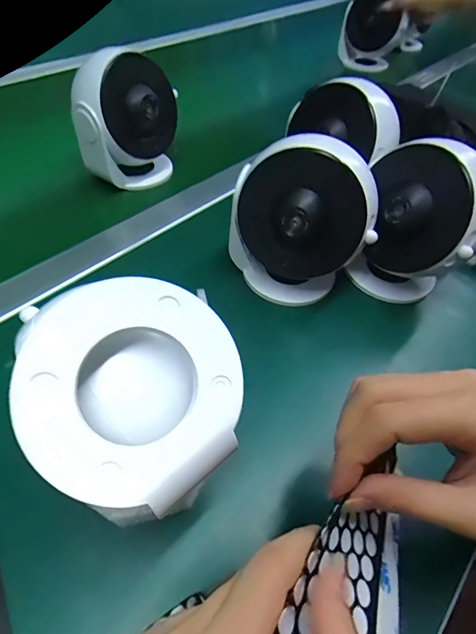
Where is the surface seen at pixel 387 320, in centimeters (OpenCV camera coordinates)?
(13.5, 0.3, 34.7)

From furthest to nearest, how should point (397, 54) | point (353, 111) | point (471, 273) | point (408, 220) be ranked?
1. point (397, 54)
2. point (471, 273)
3. point (353, 111)
4. point (408, 220)

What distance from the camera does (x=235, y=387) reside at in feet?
0.54

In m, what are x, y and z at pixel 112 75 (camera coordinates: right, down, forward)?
(-0.118, -0.227, 0.362)

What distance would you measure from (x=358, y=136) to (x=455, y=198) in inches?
4.52

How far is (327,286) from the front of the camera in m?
0.35

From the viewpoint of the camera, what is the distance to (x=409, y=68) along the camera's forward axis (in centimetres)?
85.8

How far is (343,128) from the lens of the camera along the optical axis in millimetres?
354

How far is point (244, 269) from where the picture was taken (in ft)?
1.16

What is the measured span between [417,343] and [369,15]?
2.099 feet

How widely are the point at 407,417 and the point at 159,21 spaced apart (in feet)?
7.47

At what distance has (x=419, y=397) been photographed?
0.16 m

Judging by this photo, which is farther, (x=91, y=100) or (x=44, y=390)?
(x=91, y=100)

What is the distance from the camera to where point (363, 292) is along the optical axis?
35.4cm

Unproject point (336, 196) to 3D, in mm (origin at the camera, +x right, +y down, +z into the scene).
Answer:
(70, -86, 275)

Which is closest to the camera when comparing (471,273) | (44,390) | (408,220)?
(44,390)

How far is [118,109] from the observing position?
1.223ft

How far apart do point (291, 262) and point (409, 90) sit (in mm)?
510

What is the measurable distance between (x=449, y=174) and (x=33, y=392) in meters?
0.29

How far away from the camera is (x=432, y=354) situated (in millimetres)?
336

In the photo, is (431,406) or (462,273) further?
(462,273)
